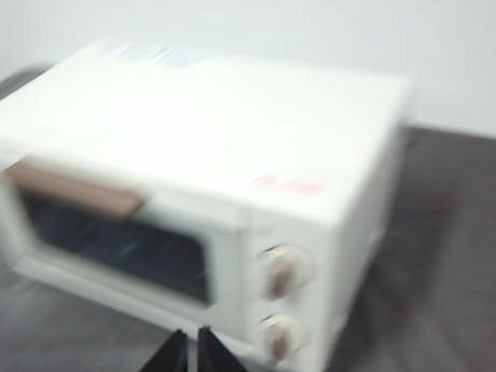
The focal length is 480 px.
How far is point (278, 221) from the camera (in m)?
0.319
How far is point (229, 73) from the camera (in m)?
0.473
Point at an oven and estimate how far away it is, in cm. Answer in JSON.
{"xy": [192, 187], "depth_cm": 34.5}
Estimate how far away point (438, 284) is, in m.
0.504
